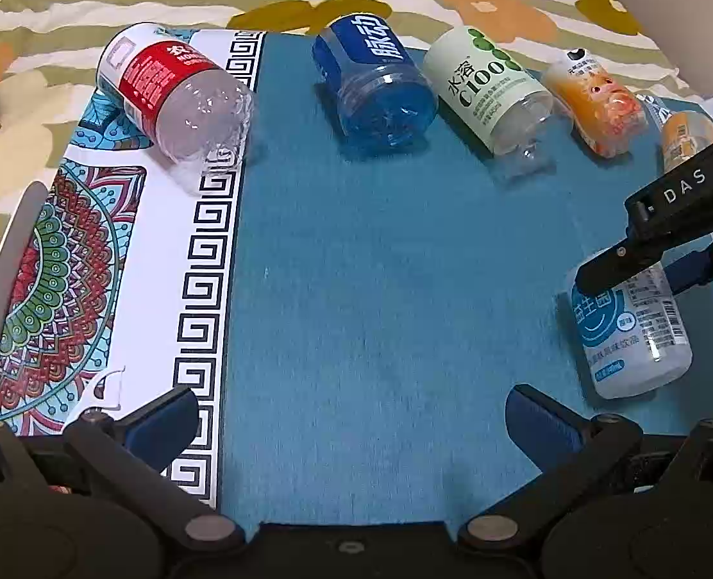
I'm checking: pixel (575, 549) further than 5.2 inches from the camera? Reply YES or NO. NO
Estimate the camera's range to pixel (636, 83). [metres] 0.682 metres or so.
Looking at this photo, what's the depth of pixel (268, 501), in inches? The camera is 8.1 inches from pixel (268, 501).
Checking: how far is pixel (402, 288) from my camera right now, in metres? Depth: 0.269 metres.
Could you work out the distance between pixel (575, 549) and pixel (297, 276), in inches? ~8.8 inches
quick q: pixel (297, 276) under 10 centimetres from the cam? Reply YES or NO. NO
